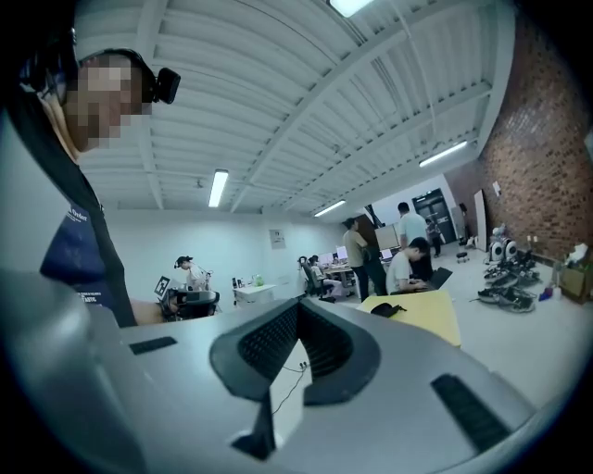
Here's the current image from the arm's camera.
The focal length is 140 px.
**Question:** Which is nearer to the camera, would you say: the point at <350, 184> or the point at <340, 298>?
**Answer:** the point at <340, 298>

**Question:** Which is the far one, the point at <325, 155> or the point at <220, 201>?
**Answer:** the point at <220, 201>

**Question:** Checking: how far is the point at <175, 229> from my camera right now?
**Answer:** approximately 271 centimetres

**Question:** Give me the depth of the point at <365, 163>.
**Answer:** approximately 288 centimetres

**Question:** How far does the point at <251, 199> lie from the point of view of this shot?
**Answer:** approximately 372 centimetres

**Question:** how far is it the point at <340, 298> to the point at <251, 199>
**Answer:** approximately 355 centimetres

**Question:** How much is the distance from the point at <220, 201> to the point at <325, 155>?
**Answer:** approximately 283 centimetres

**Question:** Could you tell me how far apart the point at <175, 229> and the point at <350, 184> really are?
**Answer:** approximately 483 centimetres

